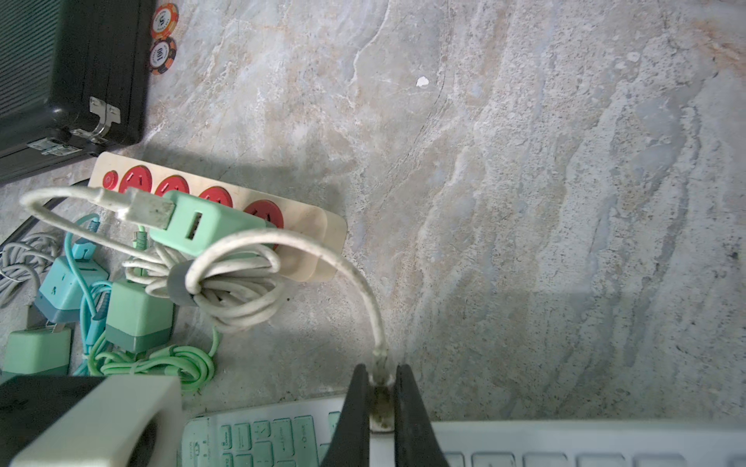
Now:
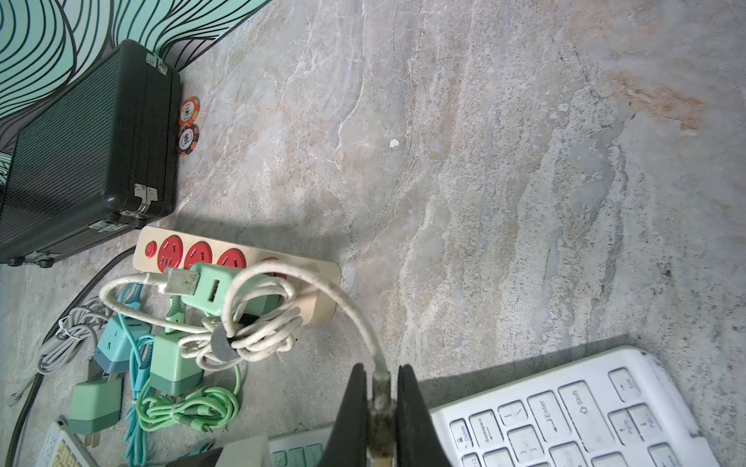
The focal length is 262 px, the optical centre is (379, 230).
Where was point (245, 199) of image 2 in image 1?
[232, 133]
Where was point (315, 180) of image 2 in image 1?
[321, 117]
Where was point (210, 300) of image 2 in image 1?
[188, 238]
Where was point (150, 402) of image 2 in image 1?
[106, 358]
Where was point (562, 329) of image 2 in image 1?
[605, 308]
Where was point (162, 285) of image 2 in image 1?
[123, 210]
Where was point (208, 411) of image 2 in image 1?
[177, 372]
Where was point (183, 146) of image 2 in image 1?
[155, 63]
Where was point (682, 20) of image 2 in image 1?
out of view
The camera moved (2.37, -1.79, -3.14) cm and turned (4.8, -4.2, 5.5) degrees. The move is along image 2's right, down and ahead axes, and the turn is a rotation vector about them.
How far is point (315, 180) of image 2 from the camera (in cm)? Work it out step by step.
Match in image 1: (321, 117)
Lens distortion: small, but non-square pixels can throw off triangulation
Depth by eye: about 25.3 cm
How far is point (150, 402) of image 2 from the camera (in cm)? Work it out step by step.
Match in image 1: (106, 358)
Lens distortion: small, but non-square pixels can throw off triangulation
Depth by eye: about 25.0 cm
